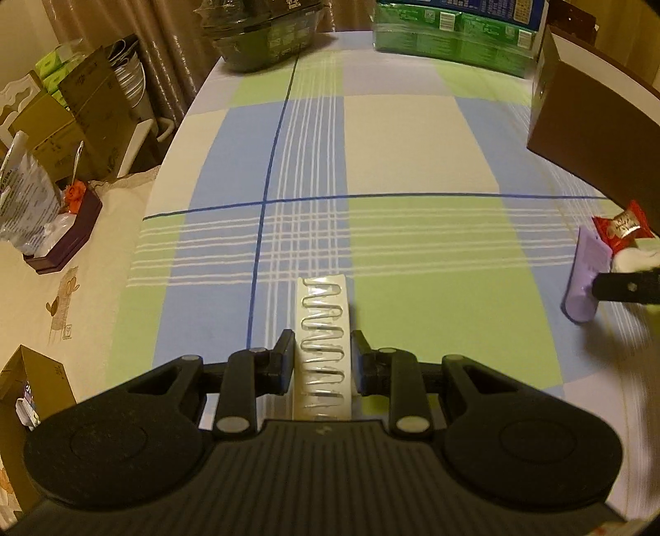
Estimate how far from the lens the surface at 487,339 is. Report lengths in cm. The surface at 487,339 sits about 18.3cm away.
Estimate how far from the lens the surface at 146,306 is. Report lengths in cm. The surface at 146,306 sits about 21.5cm away.
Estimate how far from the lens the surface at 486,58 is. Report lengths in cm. The surface at 486,58 sits about 36.1cm away.
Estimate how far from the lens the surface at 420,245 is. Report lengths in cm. The surface at 420,245 sits about 22.5cm away.
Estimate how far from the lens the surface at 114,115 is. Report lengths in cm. The surface at 114,115 sits about 82.1cm away.
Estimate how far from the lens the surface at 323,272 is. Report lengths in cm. The surface at 323,272 sits about 21.9cm away.
